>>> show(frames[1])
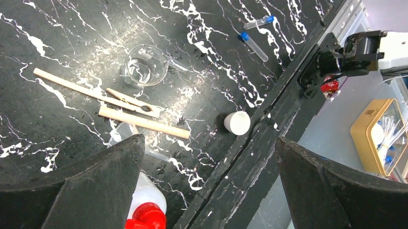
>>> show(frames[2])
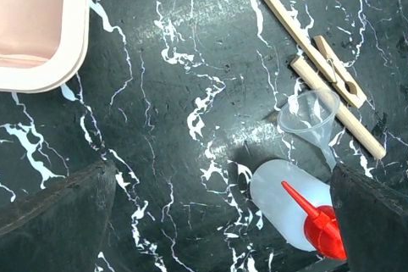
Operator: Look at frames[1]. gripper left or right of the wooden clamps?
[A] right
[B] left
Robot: A
